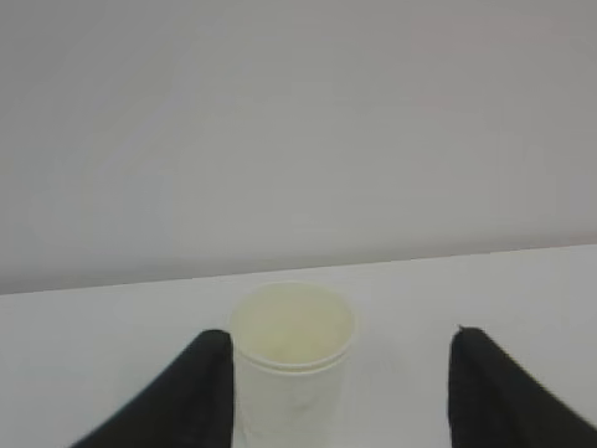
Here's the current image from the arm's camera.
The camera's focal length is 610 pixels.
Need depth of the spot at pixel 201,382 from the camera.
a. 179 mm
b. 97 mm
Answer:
b
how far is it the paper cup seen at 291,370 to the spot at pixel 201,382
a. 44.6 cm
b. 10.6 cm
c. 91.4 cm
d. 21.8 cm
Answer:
d
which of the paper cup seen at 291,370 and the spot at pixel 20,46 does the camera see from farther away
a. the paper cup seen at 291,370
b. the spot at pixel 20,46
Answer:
b
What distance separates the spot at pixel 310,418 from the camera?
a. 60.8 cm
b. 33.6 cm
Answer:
b
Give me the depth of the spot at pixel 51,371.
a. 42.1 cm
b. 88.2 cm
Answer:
a
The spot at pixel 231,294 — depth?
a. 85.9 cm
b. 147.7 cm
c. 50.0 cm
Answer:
c
